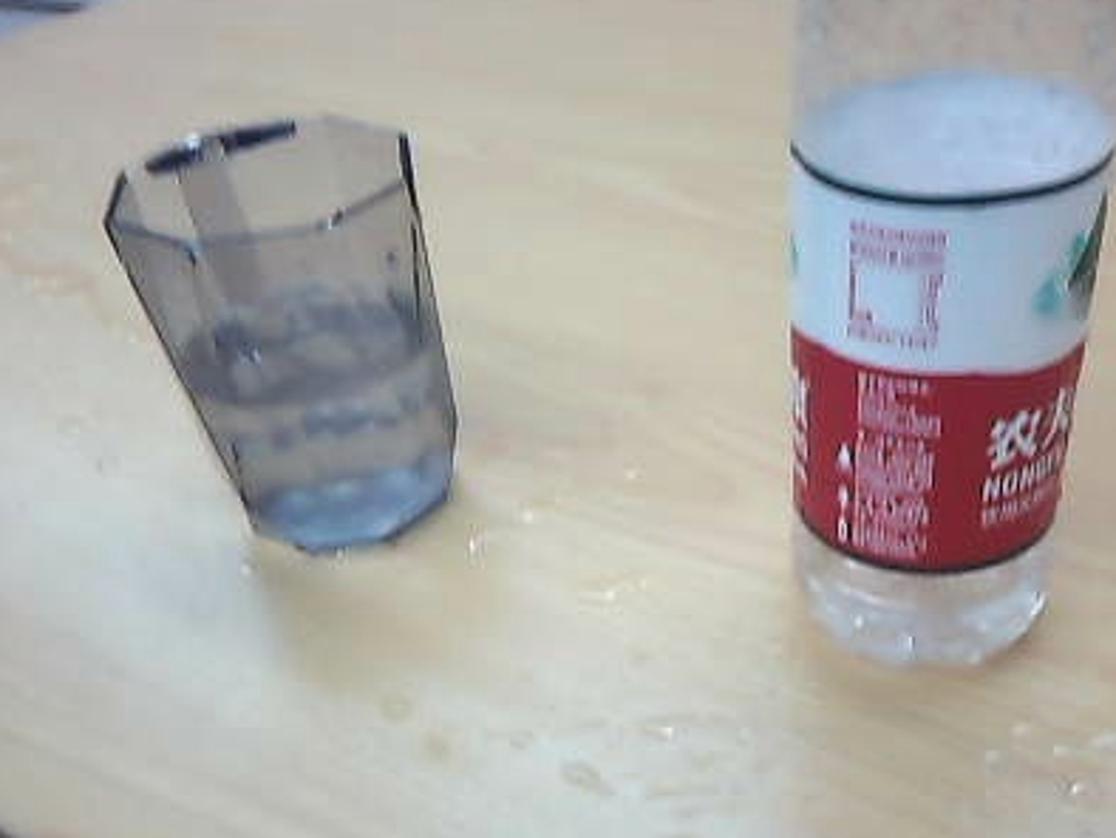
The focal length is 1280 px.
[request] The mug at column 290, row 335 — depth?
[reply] I'd say 0.329 m.
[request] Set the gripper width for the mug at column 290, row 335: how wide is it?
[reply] Around 0.073 m across.
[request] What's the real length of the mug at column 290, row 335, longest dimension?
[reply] 0.121 m or so.
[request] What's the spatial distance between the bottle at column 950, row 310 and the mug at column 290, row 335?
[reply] It's about 0.171 m.
